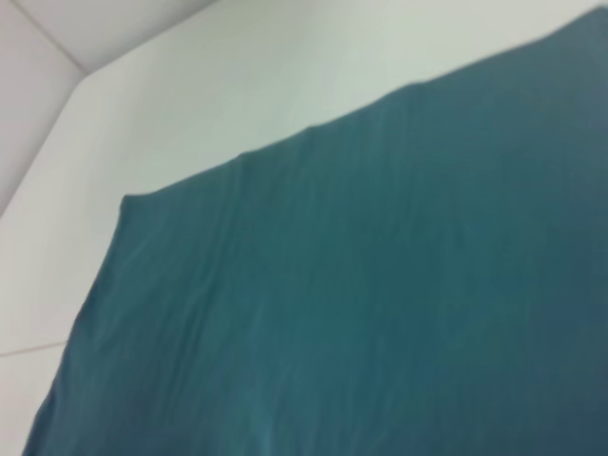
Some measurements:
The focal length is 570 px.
Comparing point <16, 288> and the plain teal cloth at <380, 303>, the smaller distance from the camera belongs to the plain teal cloth at <380, 303>.
Comparing how far point <34, 256> and point <440, 104> are from the camera, the nearer is point <440, 104>.
From the viewpoint of this photo, point <384, 265> is 409 mm away.
Point <237, 254> sits deeper in the scene than point <429, 274>, by 131 mm.
Straight-line distance, point <429, 274> to the plain teal cloth at <380, 303>: 39 mm.
From where the picture was taken, point <547, 263> is about 338 mm away.
